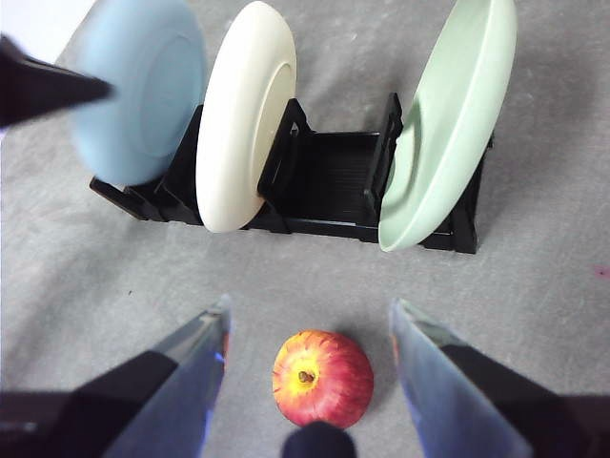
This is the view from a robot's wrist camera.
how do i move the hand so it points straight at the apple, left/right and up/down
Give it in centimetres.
0.7cm to the right, then 12.8cm down.
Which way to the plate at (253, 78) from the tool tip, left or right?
Left.
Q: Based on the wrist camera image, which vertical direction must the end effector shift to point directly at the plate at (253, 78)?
Up.
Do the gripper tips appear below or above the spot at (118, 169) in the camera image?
Below.
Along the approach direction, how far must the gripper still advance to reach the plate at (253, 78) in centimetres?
About 20.1cm.
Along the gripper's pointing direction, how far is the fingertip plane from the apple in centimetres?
About 12.5cm.
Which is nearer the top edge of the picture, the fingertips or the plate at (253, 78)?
The plate at (253, 78).
